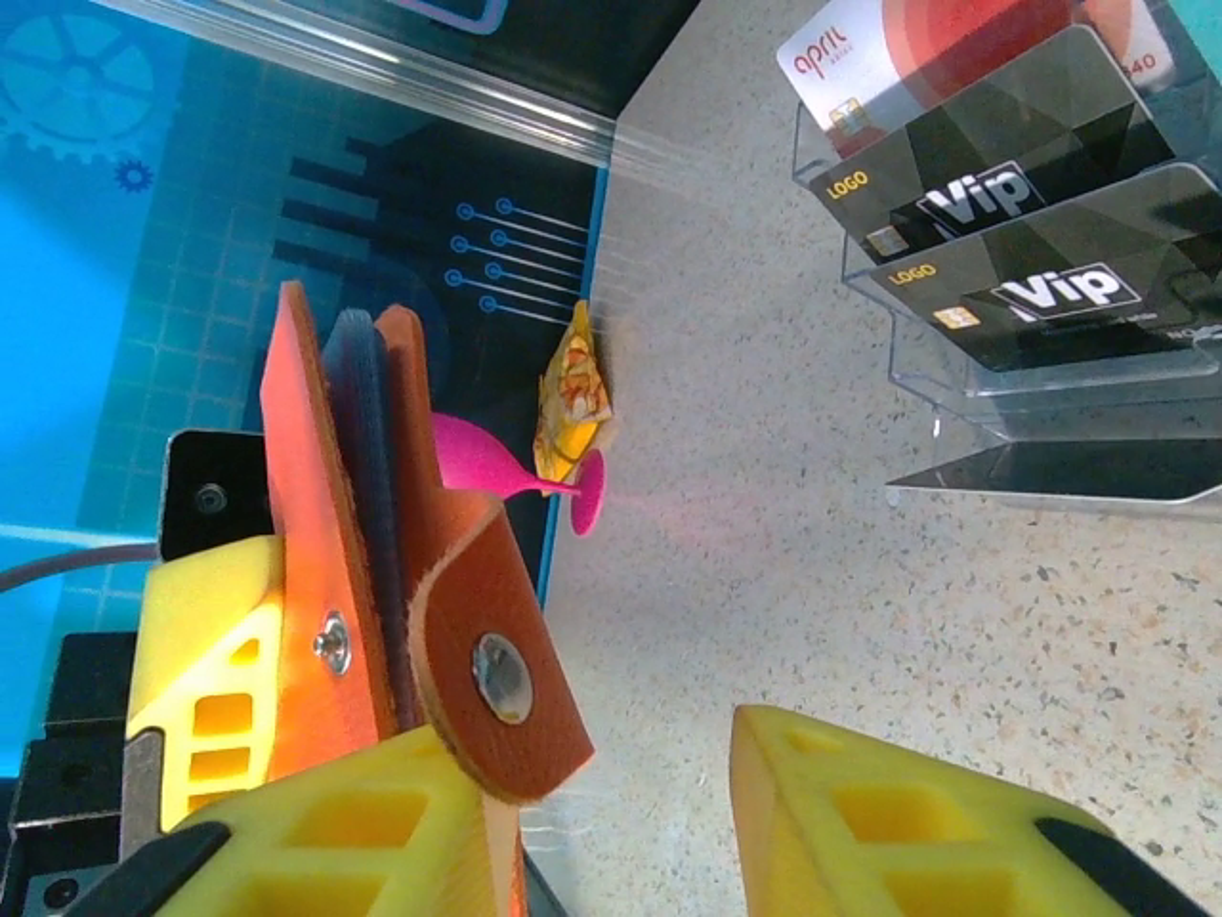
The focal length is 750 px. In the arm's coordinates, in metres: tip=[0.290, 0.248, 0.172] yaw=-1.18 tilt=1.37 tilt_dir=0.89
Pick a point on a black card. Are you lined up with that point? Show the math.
Black card: at (1054, 128)
Spot straight below the gripper: (624, 744)
Error right in the image ≈ 0.041 m
Error up in the image ≈ 0.118 m
Image right, in the arm's axes = (cos(yaw), sin(yaw)) = (cos(-1.18), sin(-1.18)) = (0.381, -0.925)
Image up, in the arm's axes = (-sin(yaw), cos(yaw)) = (0.925, 0.381)
Move = error right * image right + error up * image up = 0.041 * (0.381, -0.925) + 0.118 * (0.925, 0.381) = (0.125, 0.007) m
Target = tip + move = (0.290, 0.248) + (0.125, 0.007) = (0.415, 0.255) m
Distance to move = sqrt(0.125^2 + 0.007^2) = 0.125 m
Lined up (within 0.02 m)? 0.125 >= 0.02, so no
